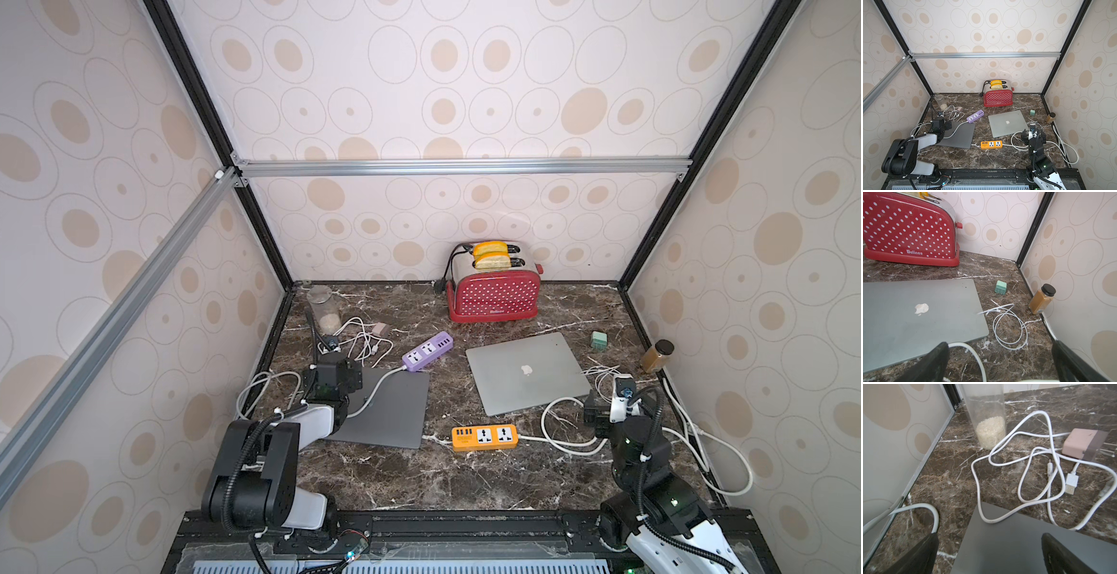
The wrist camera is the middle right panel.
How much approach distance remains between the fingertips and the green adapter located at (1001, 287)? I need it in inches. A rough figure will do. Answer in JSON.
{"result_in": 11}
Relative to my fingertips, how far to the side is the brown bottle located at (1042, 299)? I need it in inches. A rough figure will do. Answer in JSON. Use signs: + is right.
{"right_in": 5}
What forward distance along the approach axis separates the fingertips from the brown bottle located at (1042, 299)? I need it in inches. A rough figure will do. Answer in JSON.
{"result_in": 9}
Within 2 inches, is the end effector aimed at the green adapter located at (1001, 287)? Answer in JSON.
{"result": false}
